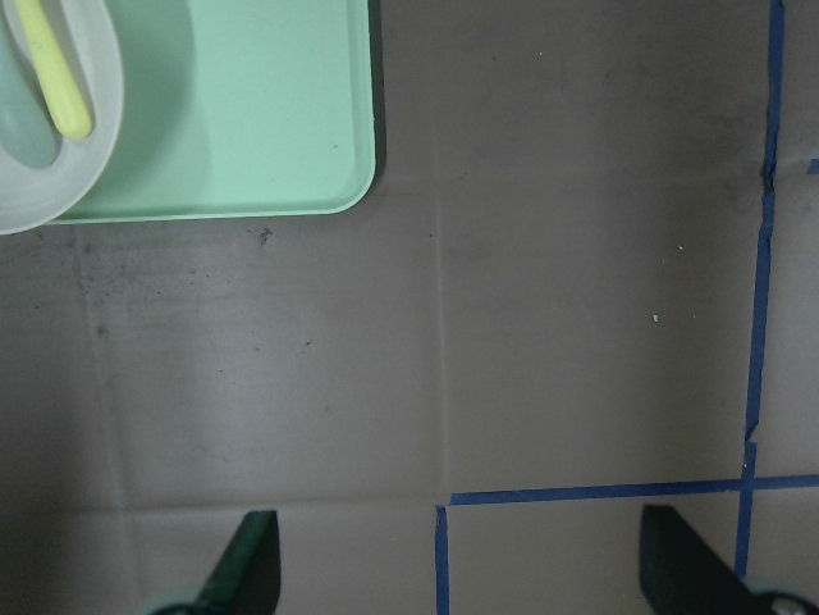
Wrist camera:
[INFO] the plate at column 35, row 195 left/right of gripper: left
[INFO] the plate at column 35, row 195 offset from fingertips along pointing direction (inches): 10.0
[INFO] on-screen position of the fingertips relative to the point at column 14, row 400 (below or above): below
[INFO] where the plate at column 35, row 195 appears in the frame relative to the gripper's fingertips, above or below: above
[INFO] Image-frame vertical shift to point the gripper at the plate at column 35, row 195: up
